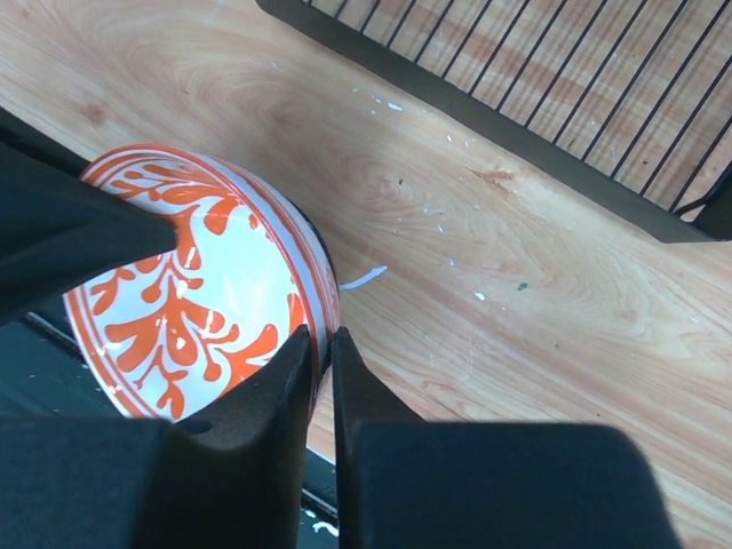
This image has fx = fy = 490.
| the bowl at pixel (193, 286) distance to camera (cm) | 19.1 |
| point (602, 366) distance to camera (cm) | 29.4 |
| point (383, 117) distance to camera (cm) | 30.0 |
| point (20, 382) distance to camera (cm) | 32.5 |
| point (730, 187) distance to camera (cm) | 25.8 |
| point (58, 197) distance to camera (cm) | 14.6 |
